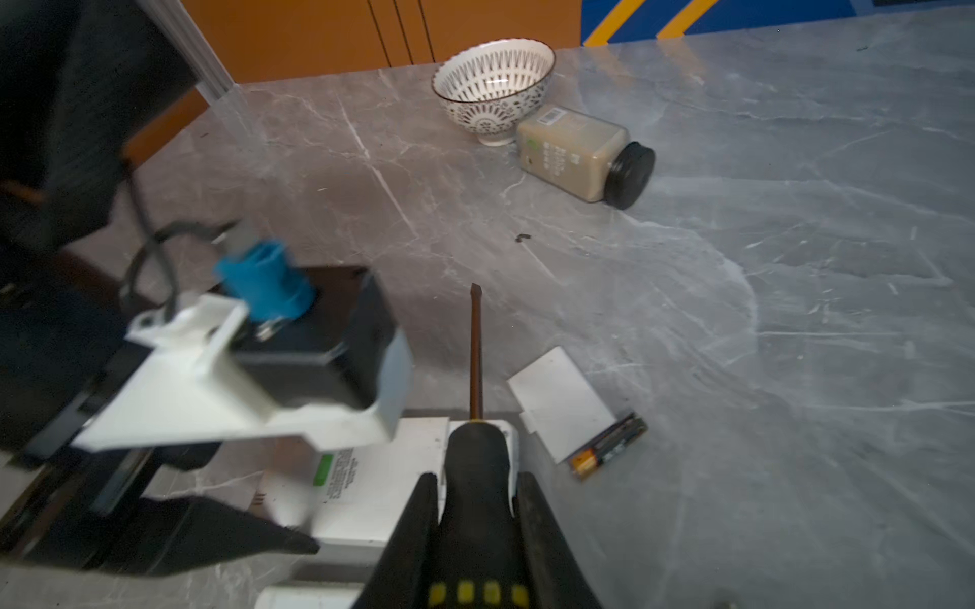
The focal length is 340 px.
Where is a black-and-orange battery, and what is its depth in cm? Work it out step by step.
Position in the image: (607, 445)
Edge pixels: (572, 471), (641, 418)
Apparent size = sqrt((641 - 572)^2 + (471 - 418)^2) = 87 px
True size: about 4.3 cm
Depth = focal length * true size / apparent size = 340 * 4.3 / 87 = 16.8 cm
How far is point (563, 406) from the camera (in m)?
0.188
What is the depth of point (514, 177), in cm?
31.4
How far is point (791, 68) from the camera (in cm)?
32.2
